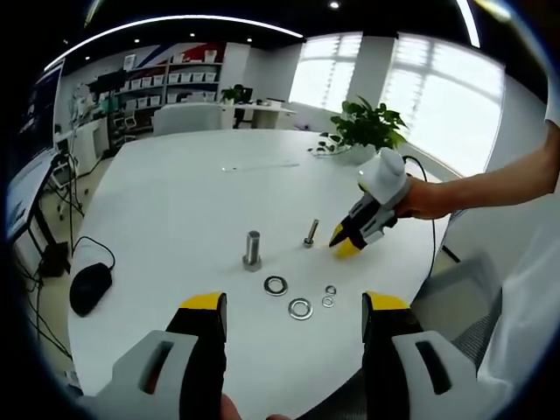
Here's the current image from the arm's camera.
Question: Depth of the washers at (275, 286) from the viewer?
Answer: 27.2 cm

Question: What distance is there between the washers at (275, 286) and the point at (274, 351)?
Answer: 10.5 cm

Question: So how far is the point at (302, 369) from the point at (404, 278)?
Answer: 28.5 cm

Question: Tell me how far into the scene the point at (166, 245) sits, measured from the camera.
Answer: 27.8 cm

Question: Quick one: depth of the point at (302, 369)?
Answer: 17.1 cm

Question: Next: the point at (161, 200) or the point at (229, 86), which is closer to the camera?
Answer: the point at (161, 200)

